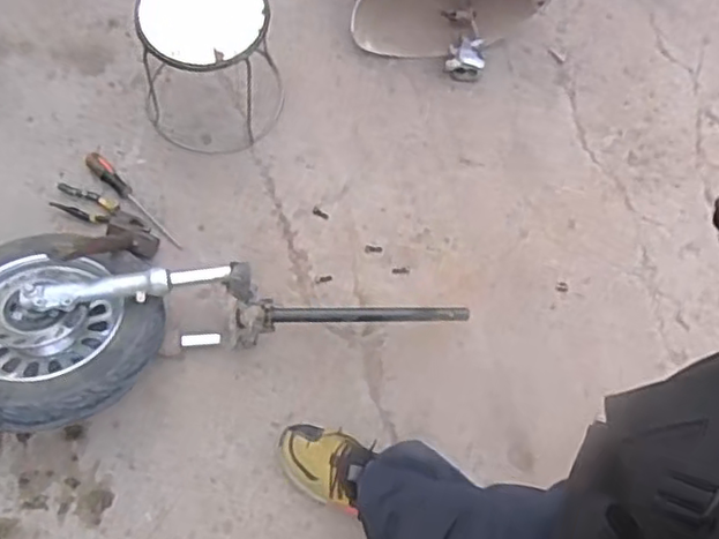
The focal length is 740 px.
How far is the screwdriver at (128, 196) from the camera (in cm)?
136.2
